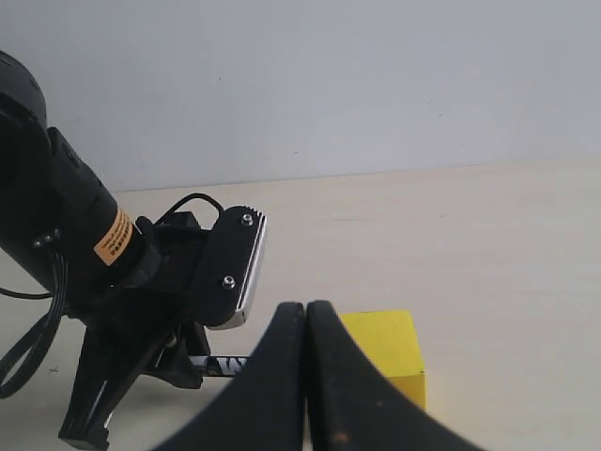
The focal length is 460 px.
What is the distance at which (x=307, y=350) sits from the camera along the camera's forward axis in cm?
9.9

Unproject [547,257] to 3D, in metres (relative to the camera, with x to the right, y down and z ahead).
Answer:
(0.244, 0.050, 0.459)

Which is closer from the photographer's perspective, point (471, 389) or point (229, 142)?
point (471, 389)

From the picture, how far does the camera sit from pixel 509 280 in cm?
43.7

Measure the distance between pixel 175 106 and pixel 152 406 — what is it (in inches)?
17.12

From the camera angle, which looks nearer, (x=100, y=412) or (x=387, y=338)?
(x=100, y=412)

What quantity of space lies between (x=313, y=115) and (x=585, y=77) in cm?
35.4

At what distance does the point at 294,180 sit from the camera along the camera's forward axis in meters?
0.696

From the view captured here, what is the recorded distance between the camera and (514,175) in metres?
0.618

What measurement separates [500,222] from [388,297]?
180mm

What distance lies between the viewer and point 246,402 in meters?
0.073

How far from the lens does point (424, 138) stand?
2.138 ft

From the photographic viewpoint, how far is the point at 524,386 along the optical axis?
1.086 feet

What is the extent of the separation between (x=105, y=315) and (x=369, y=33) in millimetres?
489

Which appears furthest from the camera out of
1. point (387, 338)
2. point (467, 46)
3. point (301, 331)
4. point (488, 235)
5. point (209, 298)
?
point (467, 46)

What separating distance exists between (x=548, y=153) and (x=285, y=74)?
1.239ft

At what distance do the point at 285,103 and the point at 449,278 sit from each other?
0.340 metres

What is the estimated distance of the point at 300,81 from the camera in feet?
2.094

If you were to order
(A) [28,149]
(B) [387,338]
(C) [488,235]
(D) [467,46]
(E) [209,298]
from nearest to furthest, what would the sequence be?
(A) [28,149]
(E) [209,298]
(B) [387,338]
(C) [488,235]
(D) [467,46]

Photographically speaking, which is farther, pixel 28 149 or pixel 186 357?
pixel 186 357

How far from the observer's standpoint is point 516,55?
0.598 meters

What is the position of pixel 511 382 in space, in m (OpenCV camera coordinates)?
(0.152, 0.126, 0.336)

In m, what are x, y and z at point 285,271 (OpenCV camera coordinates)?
(-0.014, 0.069, 0.500)
